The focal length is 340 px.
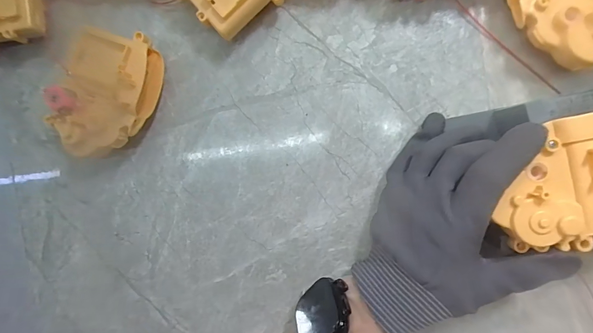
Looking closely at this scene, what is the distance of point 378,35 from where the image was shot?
0.258 metres

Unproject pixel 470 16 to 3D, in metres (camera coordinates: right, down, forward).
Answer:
(0.127, -0.110, 0.247)

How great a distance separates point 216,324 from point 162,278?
0.060 metres

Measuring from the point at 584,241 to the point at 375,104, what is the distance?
0.153 metres

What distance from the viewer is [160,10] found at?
28.1 centimetres

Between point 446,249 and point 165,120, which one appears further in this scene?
point 165,120

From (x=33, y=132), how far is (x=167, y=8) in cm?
17.4

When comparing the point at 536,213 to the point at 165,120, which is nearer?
the point at 536,213

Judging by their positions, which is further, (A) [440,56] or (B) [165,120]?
(B) [165,120]

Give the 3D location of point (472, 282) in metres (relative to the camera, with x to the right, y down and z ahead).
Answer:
(0.101, 0.067, 0.195)

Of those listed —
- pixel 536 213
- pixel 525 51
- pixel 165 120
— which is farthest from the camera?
pixel 165 120

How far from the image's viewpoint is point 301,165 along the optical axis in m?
0.269

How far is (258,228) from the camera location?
27.5 cm

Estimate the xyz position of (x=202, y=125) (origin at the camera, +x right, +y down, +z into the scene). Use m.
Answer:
(-0.078, -0.033, 0.279)

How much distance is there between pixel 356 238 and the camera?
0.870 ft

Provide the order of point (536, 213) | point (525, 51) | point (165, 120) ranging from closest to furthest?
1. point (536, 213)
2. point (525, 51)
3. point (165, 120)

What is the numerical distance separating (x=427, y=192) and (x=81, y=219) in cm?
29.7

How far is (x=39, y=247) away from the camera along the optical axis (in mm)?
321

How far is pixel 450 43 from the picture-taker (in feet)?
0.824

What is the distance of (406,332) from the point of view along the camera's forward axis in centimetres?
21.2

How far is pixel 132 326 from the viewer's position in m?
0.294

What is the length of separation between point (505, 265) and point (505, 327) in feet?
0.298

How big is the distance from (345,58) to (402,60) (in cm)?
4.3
